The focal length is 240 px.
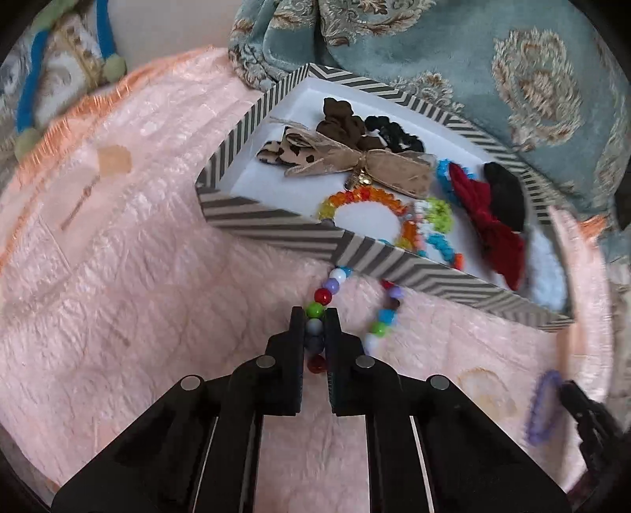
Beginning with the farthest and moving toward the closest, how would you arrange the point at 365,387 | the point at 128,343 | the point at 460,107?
the point at 460,107 > the point at 128,343 > the point at 365,387

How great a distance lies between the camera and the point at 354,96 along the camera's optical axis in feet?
0.787

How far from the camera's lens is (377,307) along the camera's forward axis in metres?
0.137

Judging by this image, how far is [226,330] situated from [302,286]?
0.048 metres

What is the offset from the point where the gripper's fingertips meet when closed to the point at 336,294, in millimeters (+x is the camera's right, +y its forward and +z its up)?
(14, 5, 14)

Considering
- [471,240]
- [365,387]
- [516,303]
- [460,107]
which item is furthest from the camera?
[460,107]

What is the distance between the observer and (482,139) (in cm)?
23.0

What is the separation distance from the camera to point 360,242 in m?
0.113

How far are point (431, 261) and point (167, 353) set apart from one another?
0.141 m

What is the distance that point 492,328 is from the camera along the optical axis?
0.471ft

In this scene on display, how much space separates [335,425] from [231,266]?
0.336ft

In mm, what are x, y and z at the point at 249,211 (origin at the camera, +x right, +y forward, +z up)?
(-31, 115, 23)

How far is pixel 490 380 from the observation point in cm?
12.4

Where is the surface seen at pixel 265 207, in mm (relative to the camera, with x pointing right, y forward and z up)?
(-22, 109, 23)

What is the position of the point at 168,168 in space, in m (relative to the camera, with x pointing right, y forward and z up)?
(-0.099, 0.138, 0.062)

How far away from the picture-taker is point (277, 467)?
86mm

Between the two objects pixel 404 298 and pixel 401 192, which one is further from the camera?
pixel 401 192

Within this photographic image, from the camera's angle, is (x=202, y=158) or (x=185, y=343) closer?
(x=185, y=343)

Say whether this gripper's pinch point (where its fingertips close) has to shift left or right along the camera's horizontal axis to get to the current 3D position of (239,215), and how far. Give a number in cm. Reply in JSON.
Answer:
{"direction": "left", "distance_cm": 3.7}

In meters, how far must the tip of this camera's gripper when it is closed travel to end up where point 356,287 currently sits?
0.033

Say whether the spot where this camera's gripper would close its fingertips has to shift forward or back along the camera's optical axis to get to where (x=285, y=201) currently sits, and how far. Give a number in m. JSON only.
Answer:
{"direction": "forward", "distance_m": 0.026}

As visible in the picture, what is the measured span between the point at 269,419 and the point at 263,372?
4.9cm

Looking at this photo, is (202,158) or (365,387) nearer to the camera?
(365,387)

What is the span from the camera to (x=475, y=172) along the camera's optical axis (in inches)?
9.07

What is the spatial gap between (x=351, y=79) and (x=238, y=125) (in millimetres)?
176

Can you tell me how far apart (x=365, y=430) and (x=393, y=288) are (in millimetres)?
85

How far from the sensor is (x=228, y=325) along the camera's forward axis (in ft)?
0.381
